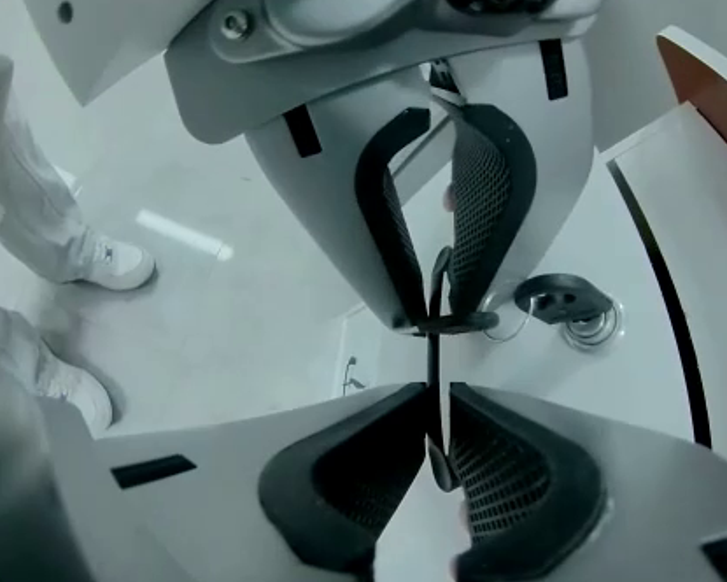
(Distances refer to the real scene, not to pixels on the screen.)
**Question:** Based on this photo, what's the distance between the spot at pixel (221, 340) and the spot at pixel (277, 360)?
**Answer:** 13.3 cm

**Question:** What's the camera's distance to the spot at pixel (491, 246)?
**Answer:** 9.9 cm

**Question:** Depth estimate for the spot at pixel (221, 340), please.
**Answer:** 60.0 cm

**Question:** How far does the spot at pixel (491, 246) sit from the spot at pixel (319, 374)?
**Answer:** 62.5 cm

**Question:** Range to the spot at pixel (319, 374)?
**Answer:** 66.2 cm

**Question:** The spot at pixel (212, 277) is how far from the camera?
**Answer:** 62.2 cm

